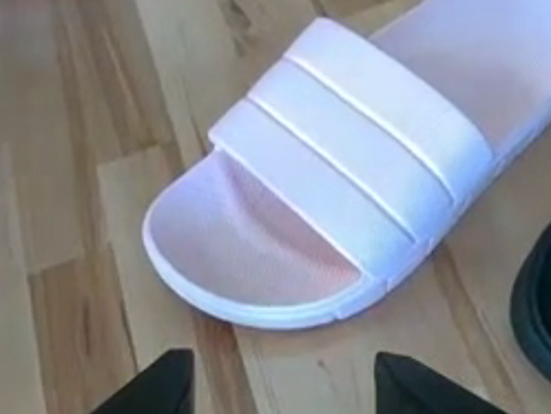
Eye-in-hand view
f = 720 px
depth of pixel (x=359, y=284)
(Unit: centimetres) 29.1 cm
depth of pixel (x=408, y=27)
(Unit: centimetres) 35.6 cm
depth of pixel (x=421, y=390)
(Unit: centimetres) 9.0 cm
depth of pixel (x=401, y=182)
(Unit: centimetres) 27.8 cm
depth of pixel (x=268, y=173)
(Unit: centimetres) 29.0 cm
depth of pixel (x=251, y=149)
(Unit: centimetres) 29.6 cm
